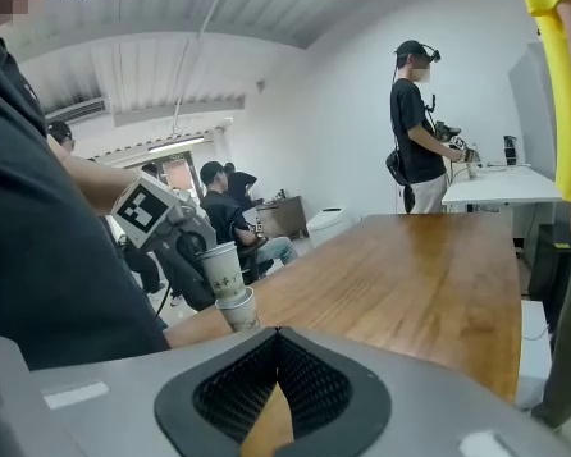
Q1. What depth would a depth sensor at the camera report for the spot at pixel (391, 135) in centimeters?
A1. 175 cm

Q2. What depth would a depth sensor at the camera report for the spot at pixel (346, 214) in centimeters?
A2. 239 cm

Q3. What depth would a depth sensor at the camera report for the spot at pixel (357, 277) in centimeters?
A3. 45 cm

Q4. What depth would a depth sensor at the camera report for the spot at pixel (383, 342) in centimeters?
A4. 25 cm

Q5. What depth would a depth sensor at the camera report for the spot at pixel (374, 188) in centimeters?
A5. 212 cm

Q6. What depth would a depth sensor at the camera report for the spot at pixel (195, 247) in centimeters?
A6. 32 cm

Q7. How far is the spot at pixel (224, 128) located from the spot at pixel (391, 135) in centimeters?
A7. 393 cm

